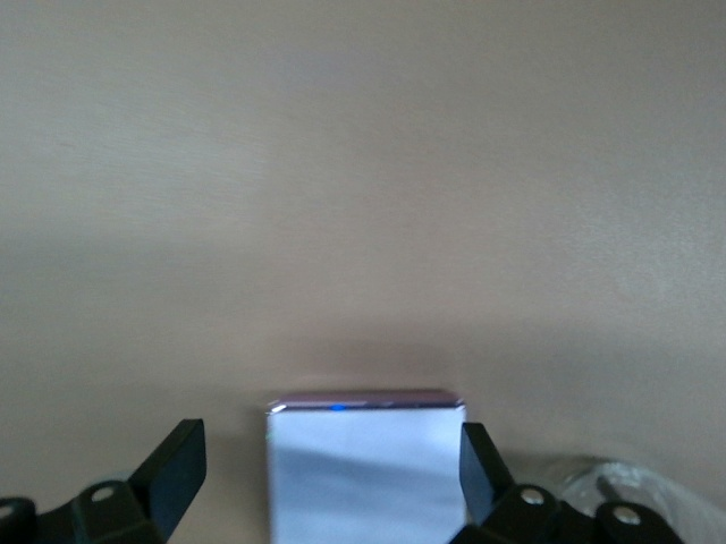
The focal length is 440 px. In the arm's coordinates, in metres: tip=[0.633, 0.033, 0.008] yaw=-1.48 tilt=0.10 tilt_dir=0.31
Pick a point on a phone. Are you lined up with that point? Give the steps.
Phone: at (365, 470)
Going straight down, the gripper lands at: (339, 421)
Error right in the picture ≈ 0.010 m
Error up in the picture ≈ -0.020 m
Picture right, in the arm's axes = (cos(yaw), sin(yaw)) = (cos(-1.48), sin(-1.48)) = (0.091, -0.996)
Picture up, in the arm's axes = (-sin(yaw), cos(yaw)) = (0.996, 0.091)
Move = error right · picture right + error up · picture up = 0.010 · (0.091, -0.996) + (-0.020) · (0.996, 0.091) = (-0.019, -0.012) m
Goal = tip + move = (0.633, 0.033) + (-0.019, -0.012) = (0.614, 0.021) m
Length of the move = √((-0.019)² + (-0.012)²) = 0.022 m
Lined up (within 0.02 m)? 0.022 ≥ 0.02, so no
